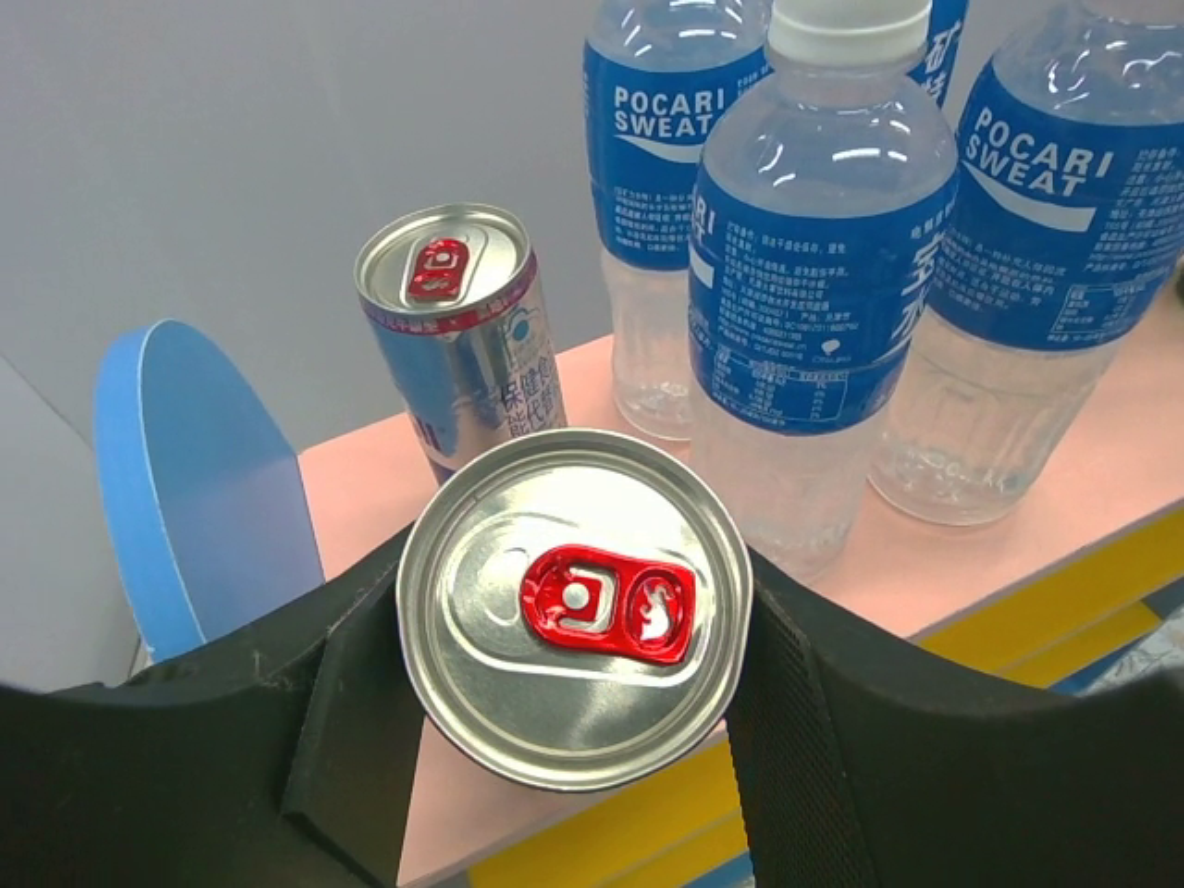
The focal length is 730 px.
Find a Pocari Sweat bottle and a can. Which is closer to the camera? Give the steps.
Pocari Sweat bottle: pixel (824, 193), depth ≈ 15.4 cm
Can: pixel (574, 587), depth ≈ 10.4 cm
Compare the depths: 10.4 < 15.4
Closer: can
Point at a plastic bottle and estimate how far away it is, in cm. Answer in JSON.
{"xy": [668, 63], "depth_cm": 20.5}
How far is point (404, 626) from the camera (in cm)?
10.2
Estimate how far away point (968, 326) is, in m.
0.22
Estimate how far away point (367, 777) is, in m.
0.10
